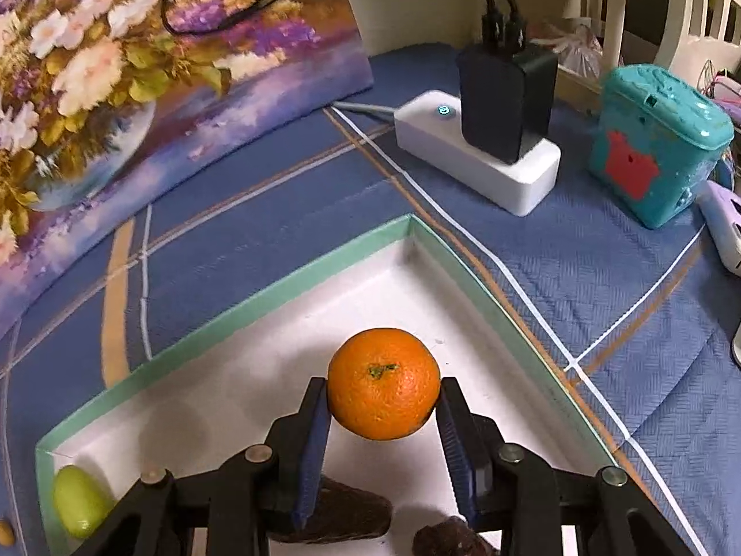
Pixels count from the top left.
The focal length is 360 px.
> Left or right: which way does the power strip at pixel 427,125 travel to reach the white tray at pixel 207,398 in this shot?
Left
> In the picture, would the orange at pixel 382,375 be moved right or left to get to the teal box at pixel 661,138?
Right
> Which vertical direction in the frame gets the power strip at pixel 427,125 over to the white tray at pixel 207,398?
Down
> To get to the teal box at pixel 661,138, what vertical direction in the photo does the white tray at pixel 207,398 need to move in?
Up
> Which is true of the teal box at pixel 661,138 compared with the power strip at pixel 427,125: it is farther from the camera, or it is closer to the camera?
Closer
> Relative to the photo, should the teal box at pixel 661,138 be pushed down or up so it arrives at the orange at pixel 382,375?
Down
